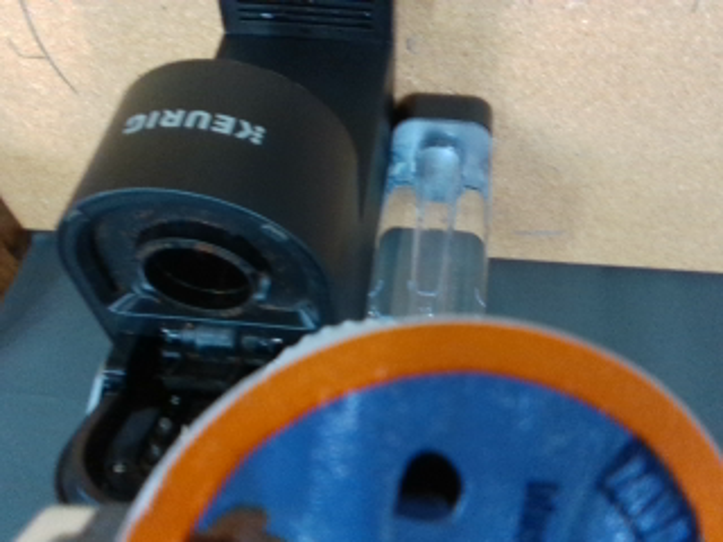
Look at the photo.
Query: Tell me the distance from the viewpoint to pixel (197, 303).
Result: 32.2 cm
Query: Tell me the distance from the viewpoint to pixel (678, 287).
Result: 68.4 cm
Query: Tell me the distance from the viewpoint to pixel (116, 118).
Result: 29.3 cm
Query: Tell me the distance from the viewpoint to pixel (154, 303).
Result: 33.4 cm
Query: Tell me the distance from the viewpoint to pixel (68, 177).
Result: 68.4 cm
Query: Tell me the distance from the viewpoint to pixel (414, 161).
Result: 51.7 cm
